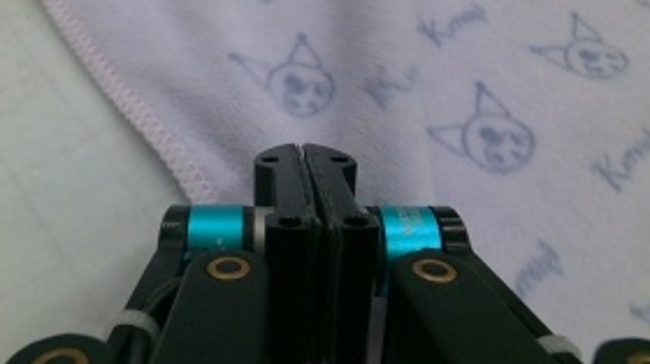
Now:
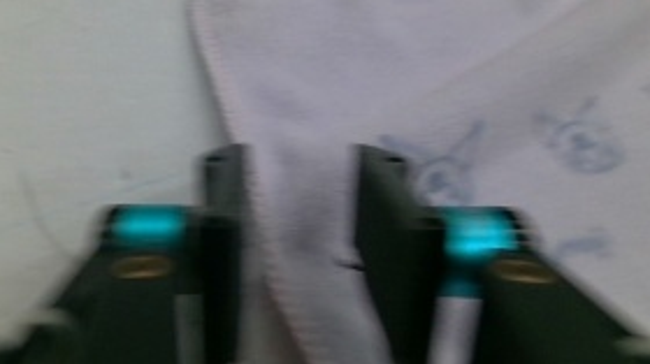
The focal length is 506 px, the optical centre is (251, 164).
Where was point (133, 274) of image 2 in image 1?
on the gripper
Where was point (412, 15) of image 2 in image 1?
out of view
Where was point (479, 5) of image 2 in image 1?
out of view
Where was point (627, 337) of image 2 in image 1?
on the gripper
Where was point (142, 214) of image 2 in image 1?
on the gripper
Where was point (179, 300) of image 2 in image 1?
on the gripper
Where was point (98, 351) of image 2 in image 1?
on the gripper
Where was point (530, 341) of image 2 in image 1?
on the gripper
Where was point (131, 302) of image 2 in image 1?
on the gripper
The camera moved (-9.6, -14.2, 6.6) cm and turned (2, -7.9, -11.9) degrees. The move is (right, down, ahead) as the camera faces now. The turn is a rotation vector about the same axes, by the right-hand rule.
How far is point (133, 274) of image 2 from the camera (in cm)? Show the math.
Match in image 1: it moves with the camera, so can't triangulate
Estimated depth ≈ 6.6 cm
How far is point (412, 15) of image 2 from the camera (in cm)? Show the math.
Match in image 1: out of view, so can't triangulate
Estimated depth ≈ 17.3 cm
